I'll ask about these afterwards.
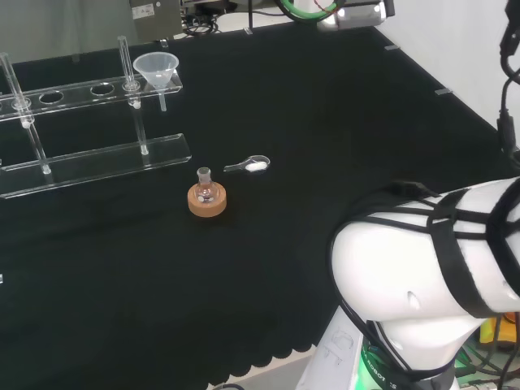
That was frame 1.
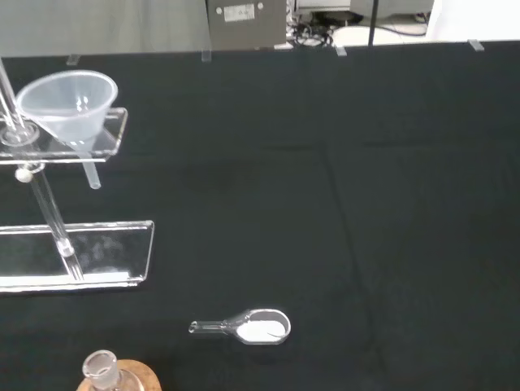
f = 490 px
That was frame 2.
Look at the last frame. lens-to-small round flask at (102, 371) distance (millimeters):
422
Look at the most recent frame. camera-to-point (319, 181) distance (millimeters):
715
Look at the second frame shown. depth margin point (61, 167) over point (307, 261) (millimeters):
132
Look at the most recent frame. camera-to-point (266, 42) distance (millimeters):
1878
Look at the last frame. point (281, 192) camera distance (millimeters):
700
